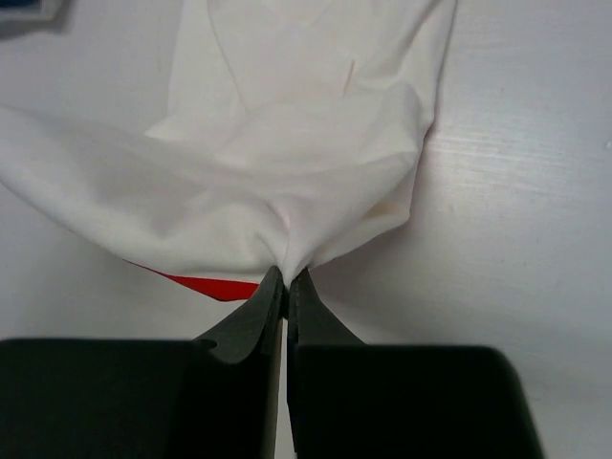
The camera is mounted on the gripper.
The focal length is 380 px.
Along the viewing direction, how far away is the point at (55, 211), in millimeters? The point at (55, 211) sits about 175 mm away.
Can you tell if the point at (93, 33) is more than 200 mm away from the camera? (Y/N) Y
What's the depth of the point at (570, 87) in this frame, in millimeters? About 245 mm from the camera.
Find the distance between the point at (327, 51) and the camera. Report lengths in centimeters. 30.9 cm, roughly.
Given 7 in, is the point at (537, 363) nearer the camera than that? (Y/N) N
